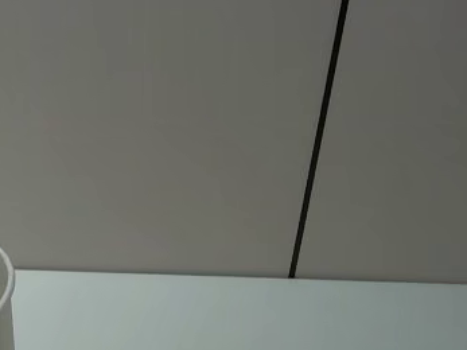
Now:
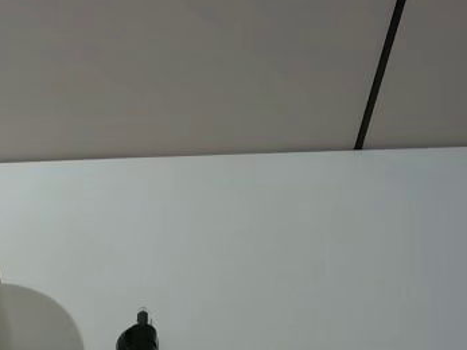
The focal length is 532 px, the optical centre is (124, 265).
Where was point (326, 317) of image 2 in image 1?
out of view
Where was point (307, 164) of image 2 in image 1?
[248, 287]
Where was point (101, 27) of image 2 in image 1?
[96, 183]
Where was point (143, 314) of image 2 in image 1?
out of view
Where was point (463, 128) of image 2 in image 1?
[371, 265]
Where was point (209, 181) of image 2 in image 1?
[171, 295]
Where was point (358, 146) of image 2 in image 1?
[291, 275]
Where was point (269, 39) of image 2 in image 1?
[218, 196]
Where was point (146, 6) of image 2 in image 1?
[128, 171]
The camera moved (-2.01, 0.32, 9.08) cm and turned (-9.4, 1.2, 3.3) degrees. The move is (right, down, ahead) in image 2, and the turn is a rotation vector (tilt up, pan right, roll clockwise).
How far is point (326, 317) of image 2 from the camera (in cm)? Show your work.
In image 1: out of view, so can't triangulate
Depth by eye ≈ 21.4 cm
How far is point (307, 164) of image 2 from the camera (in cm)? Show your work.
In image 1: (248, 287)
Lens distortion: small
With the camera's turn undone = (248, 287) rotated by (9.4, -1.2, -3.3) degrees = (236, 193)
Parallax in x = 236 - 307 = -71 px
Pixels from centre = 236 - 124 = 112 px
Depth = (focal length × move right - pixels from centre × move ahead) / parallax = (532 × (-2.01) - 112 × 9.08) / (-71) = (-1069.32 - 1016.96) / (-71) = -2086.28 / (-71) = 29.4 cm
